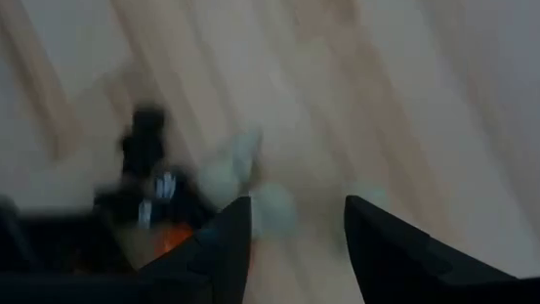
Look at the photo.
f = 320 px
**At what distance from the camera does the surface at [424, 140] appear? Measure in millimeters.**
Close to 131 millimeters.

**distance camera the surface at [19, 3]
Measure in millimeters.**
The camera is 156 millimeters from the surface at [19, 3].

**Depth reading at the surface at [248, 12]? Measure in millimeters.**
I'd say 139 millimeters.

